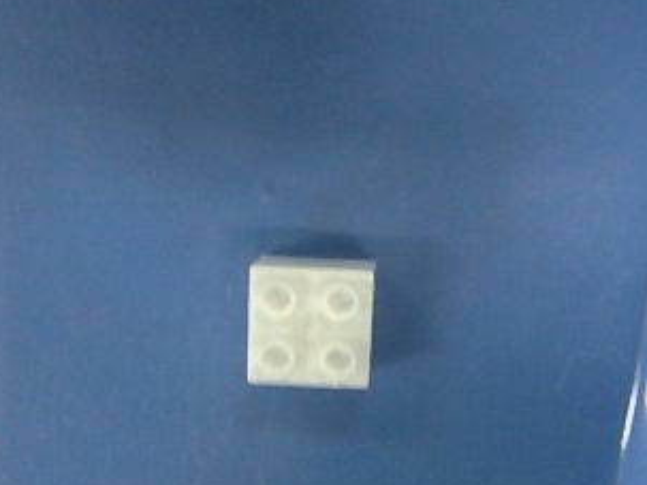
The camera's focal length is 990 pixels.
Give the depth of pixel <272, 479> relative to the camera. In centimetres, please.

Estimated at 28.8 centimetres.

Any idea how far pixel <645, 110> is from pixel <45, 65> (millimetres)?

About 161 millimetres apart.

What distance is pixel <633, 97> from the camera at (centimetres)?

Its depth is about 26.2 centimetres.

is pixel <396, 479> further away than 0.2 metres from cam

Yes

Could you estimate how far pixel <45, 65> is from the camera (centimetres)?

Around 27.7 centimetres.

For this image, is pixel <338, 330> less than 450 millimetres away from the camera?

Yes

